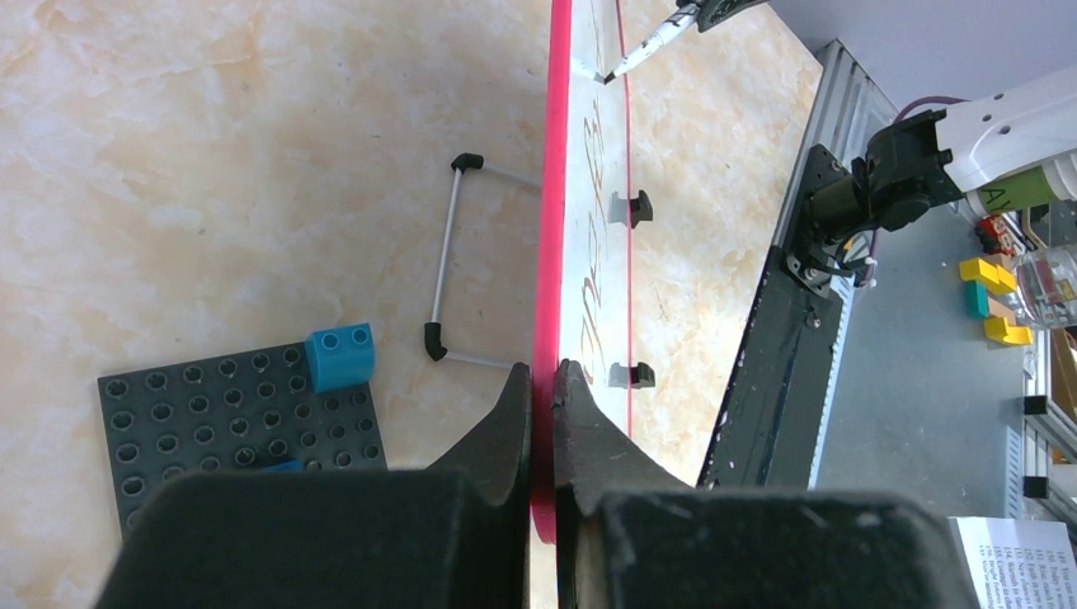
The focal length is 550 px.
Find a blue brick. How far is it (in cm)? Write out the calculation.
Location: (342, 345)
Edge pixels: (309, 364), (374, 351)
Apparent size = √((374 - 309)² + (364 - 351)²) = 66 px
True size ≈ 3.4 cm
Distance from the camera = focal length × true size / apparent size = 550 × 3.4 / 66 = 28.3 cm
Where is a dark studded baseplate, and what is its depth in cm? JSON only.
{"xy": [219, 412], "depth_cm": 28.8}
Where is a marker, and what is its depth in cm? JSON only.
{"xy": [667, 28], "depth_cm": 27.8}
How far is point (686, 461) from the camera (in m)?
0.455
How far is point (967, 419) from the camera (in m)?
0.697
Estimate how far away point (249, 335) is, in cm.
31.4
